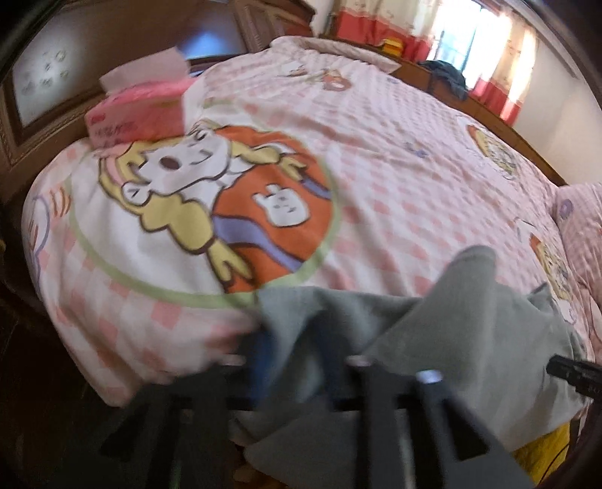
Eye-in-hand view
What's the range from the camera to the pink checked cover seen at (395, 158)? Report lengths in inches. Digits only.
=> 11.8
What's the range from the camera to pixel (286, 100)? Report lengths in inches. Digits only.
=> 13.8
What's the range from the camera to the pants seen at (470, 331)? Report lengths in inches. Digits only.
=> 3.2
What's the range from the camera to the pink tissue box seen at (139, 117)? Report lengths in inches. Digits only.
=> 7.1
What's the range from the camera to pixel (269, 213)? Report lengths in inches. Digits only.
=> 6.6
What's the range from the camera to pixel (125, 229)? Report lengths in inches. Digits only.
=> 5.2
